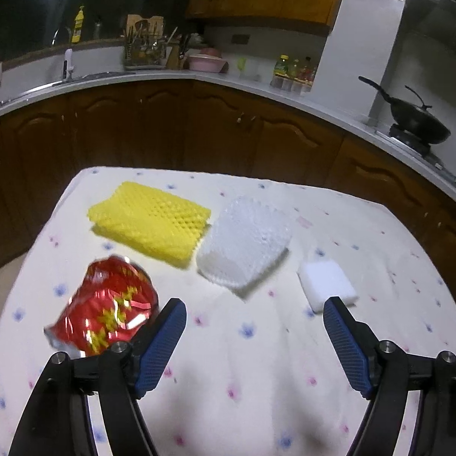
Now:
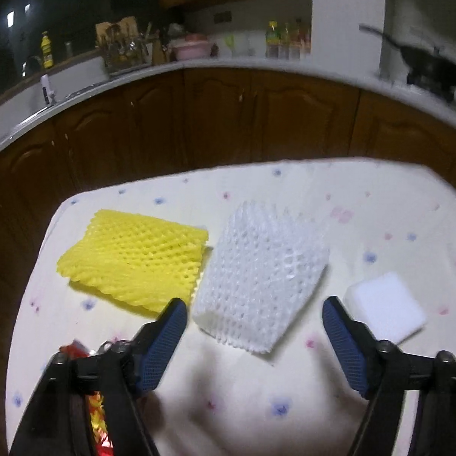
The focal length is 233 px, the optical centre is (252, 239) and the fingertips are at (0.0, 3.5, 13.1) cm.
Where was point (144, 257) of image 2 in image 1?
[160, 219]
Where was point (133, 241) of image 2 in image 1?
[154, 207]
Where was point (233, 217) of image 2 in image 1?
[231, 204]
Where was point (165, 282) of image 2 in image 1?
[176, 236]
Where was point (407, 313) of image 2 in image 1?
[342, 287]
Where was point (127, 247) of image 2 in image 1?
[149, 210]
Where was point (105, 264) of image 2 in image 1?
[129, 218]
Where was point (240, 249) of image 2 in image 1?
[234, 223]
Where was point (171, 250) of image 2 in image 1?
[182, 218]
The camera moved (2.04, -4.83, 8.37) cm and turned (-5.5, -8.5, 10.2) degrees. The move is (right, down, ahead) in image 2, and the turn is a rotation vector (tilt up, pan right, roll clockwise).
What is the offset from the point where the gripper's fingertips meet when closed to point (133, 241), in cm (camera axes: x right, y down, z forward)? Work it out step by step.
In image 1: (154, 207)
Lens distortion: large, but it mostly cancels out here
Without the rotation = (154, 207) rotated by (5.5, 8.5, -10.2) degrees = (186, 201)
Shift in x = 186 - 133 = 53 px
Pixels from centre = 186 - 252 = -66 px
Depth = (focal length · move right - pixels from centre · move ahead) / shift = (233 · 2.04 - (-66) · 8.37) / 53 = (475.32 - (-552.42)) / 53 = 1027.74 / 53 = 19.4 cm
Right of the camera ≈ -11.0 cm
Down from the camera ≈ 0.2 cm
Offset = (right, down, depth) - fingertips = (-11.0, 0.2, 19.4) - (0.0, 3.5, 13.1) = (-11.0, -3.3, 6.3) cm
Between the fingers? no
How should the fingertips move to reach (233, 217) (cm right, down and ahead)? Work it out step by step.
In image 1: (231, 204)
Lens distortion: small
Without the rotation = (231, 204) rotated by (5.5, 8.5, -10.2) degrees = (257, 182)
Shift in y = 182 - 217 = -35 px
Pixels from centre = 182 - 239 = -57 px
Depth = (focal length · move down - pixels from centre · move ahead) / shift = (233 · (-4.83) - (-57) · 8.37) / (-35) = (-1125.39 - (-477.09)) / (-35) = -648.3 / (-35) = 18.5 cm
Right of the camera = (x - centre x) · depth / focal length = (233 - 252) · 18.5 / 233 = -1.5 cm
Down from the camera = (y - centre y) · depth / focal length = (217 - 239) · 18.5 / 233 = -1.7 cm
Offset = (right, down, depth) - fingertips = (-1.5, -1.7, 18.5) - (0.0, 3.5, 13.1) = (-1.5, -5.2, 5.4) cm
Between the fingers? no
